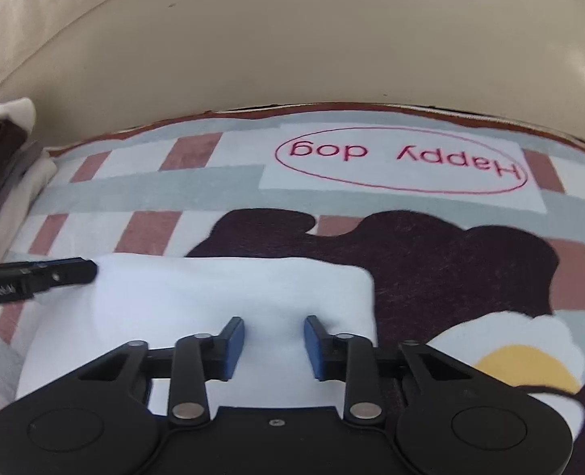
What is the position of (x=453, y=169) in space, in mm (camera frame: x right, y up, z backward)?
(164, 70, -271)

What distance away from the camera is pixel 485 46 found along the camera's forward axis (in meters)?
0.258

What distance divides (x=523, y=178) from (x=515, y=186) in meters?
0.023

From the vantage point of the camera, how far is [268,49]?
0.334 m

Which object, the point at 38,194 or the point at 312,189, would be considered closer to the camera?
the point at 312,189

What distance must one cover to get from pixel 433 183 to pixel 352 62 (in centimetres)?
19.6

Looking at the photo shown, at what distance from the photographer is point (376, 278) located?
0.220 metres

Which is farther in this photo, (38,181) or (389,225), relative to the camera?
(38,181)

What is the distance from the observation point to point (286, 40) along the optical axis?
0.322 m

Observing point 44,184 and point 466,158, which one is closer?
point 466,158

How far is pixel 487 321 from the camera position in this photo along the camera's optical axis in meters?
0.184

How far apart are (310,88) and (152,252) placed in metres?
0.288

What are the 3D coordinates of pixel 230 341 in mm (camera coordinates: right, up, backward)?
(-22, -37, -103)

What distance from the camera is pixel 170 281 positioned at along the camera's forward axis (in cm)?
17.8

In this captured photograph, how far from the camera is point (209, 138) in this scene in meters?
0.356

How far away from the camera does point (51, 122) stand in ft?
1.392

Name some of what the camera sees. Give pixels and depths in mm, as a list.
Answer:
- checked rug (152, 178): 330 mm
- cream leather sofa (321, 49): 329 mm

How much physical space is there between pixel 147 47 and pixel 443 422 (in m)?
0.465
